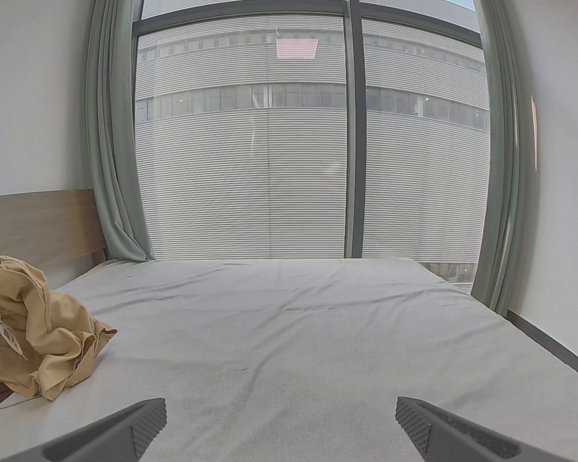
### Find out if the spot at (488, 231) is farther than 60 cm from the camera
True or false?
true

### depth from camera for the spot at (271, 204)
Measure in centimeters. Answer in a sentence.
The depth of the spot at (271, 204) is 157.3 cm.

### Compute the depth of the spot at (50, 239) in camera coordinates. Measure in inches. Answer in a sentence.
The spot at (50, 239) appears at a camera distance of 38.1 in.

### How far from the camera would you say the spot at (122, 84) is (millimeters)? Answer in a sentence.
From the viewpoint of this photo, the spot at (122, 84) is 1241 mm away.

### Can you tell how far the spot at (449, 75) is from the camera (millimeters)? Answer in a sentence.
The spot at (449, 75) lies at roughly 1392 mm from the camera.

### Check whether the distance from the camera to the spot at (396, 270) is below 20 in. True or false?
false

